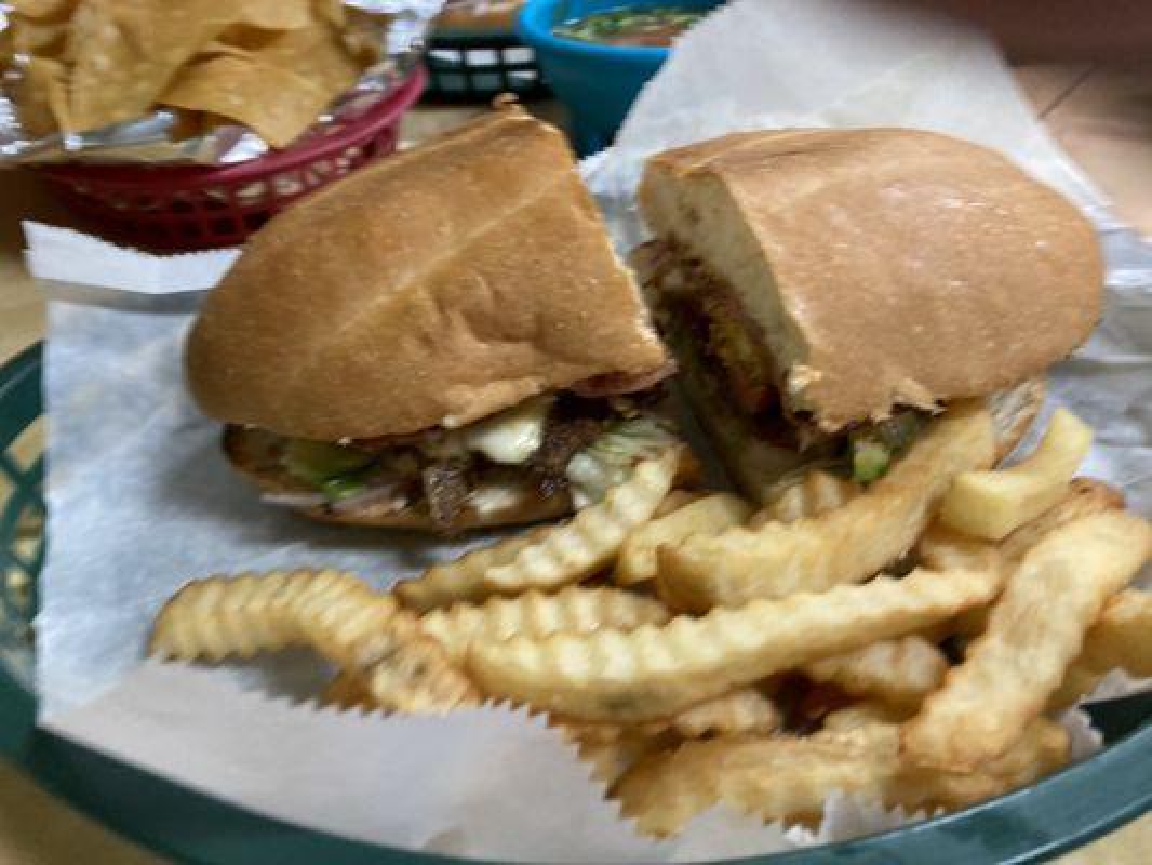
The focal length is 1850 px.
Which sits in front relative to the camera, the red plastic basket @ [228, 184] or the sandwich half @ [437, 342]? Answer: sandwich half
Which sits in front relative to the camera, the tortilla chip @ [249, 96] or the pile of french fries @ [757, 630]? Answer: pile of french fries
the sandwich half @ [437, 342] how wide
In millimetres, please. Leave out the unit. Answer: 89
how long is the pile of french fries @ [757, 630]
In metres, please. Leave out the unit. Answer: 0.206
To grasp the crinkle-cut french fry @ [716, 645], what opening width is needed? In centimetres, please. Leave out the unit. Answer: 1.6
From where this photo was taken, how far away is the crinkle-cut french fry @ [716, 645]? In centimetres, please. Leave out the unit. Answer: 36.9
